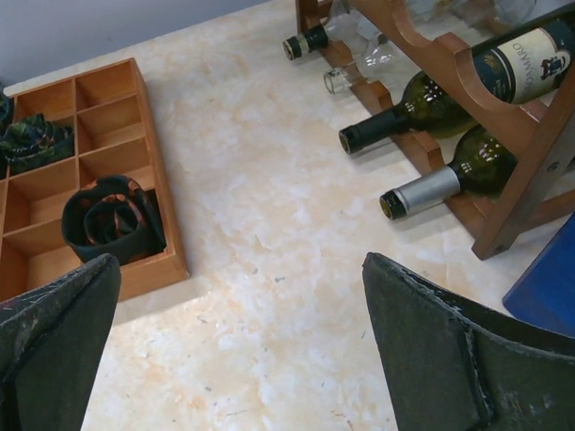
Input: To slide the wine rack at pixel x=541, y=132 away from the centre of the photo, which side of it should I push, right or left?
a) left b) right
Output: a
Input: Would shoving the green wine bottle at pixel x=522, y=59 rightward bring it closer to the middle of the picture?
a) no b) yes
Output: a
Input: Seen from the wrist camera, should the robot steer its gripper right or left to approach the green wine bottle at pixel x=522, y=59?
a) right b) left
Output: a
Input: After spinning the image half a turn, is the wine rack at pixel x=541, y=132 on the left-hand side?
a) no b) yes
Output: b
